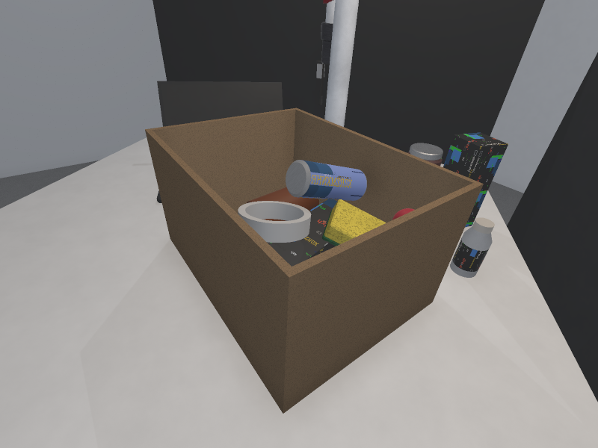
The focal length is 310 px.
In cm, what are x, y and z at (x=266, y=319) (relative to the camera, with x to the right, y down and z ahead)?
(-3.2, 9.5, 30.9)

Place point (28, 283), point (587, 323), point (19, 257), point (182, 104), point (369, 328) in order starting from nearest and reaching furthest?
point (369, 328) < point (28, 283) < point (19, 257) < point (587, 323) < point (182, 104)

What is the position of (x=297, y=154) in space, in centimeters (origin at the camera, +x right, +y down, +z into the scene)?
(-0.2, -15.3, 68.3)

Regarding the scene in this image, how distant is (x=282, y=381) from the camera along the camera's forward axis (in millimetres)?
328

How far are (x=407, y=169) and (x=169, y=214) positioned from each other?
40.6 cm

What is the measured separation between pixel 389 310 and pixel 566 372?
0.26 metres

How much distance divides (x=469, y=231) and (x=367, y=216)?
226 mm

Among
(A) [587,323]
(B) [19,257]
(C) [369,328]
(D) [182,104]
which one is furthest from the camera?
(D) [182,104]

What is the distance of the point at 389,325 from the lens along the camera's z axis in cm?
44.3

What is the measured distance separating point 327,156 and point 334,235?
0.810ft

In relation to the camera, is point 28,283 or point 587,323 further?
point 587,323

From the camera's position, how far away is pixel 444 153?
3.374 ft

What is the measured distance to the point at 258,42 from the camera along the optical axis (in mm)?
991

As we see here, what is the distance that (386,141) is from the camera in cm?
105.5

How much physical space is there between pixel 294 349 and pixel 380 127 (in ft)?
2.95

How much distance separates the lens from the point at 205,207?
35.8 cm

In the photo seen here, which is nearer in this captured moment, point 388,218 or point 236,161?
point 388,218

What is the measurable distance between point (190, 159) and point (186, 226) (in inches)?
5.91

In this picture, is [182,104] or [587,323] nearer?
[587,323]

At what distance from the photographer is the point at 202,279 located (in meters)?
0.50

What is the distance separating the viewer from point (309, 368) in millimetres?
345

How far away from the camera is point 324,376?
38.6 centimetres

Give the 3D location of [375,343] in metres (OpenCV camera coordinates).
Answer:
(0.109, 0.171, 0.444)
